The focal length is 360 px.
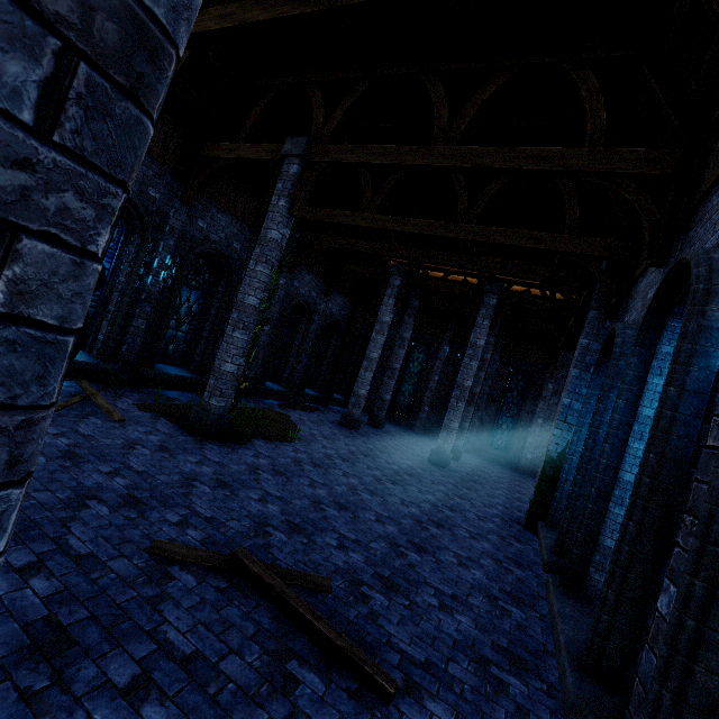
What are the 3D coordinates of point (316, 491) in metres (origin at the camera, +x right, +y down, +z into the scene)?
(-0.82, 2.51, 6.84)

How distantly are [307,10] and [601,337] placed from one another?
8.82 meters

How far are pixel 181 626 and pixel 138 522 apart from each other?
1.61m

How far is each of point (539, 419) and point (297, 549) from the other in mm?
17987

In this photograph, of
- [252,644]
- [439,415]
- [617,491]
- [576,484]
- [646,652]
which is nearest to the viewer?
[646,652]

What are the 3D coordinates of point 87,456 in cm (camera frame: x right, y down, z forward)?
(-398, 142, 525)

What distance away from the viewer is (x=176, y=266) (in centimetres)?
1038

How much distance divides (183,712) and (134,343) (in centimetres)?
945

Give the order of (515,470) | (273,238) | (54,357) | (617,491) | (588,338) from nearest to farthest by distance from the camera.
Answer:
(54,357) → (617,491) → (273,238) → (588,338) → (515,470)

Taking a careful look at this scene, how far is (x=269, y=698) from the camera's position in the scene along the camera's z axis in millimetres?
2574

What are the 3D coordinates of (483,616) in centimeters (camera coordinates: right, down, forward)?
(155, 321, 450)

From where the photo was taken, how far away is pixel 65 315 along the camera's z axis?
890 millimetres

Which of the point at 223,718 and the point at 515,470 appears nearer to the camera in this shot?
the point at 223,718

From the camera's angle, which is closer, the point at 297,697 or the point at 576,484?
the point at 297,697

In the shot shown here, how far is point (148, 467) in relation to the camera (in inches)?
218

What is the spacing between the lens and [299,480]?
714cm

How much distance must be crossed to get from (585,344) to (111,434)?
10510 mm

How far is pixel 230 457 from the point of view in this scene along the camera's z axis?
23.4 ft

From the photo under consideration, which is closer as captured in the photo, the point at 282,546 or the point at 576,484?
the point at 282,546

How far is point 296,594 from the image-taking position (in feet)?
11.5

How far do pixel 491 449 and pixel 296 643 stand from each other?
18914mm

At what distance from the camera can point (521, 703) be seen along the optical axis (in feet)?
10.8

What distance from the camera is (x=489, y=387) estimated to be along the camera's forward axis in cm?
2053
